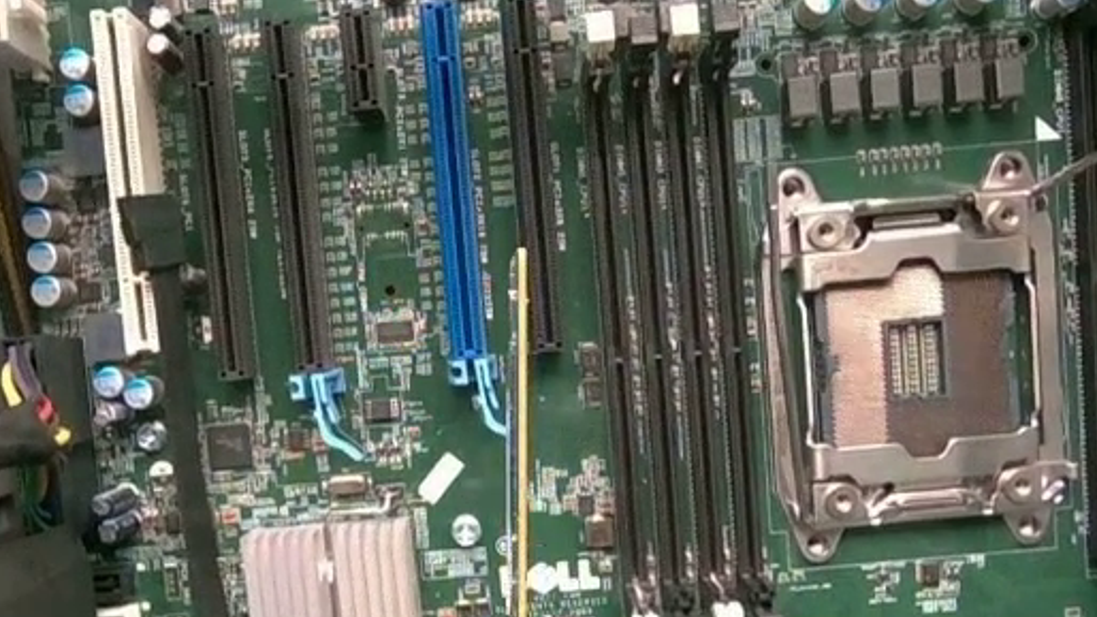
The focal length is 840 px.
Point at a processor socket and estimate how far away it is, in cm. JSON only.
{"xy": [908, 306], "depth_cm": 21.6}
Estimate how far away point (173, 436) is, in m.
0.216
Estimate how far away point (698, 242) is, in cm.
21.6
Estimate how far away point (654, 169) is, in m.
0.216
